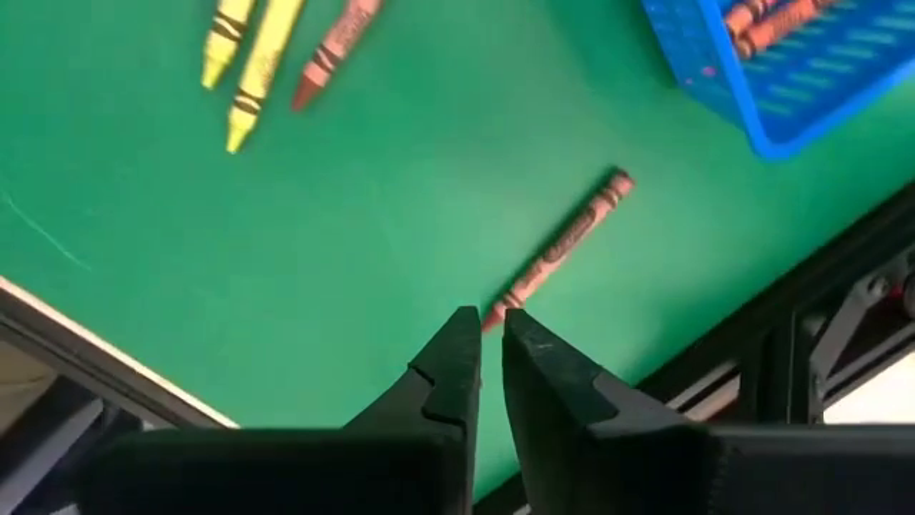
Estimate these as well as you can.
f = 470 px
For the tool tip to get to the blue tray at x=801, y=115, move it 0.093 meters to the right, 0.046 meters up and 0.048 meters forward.
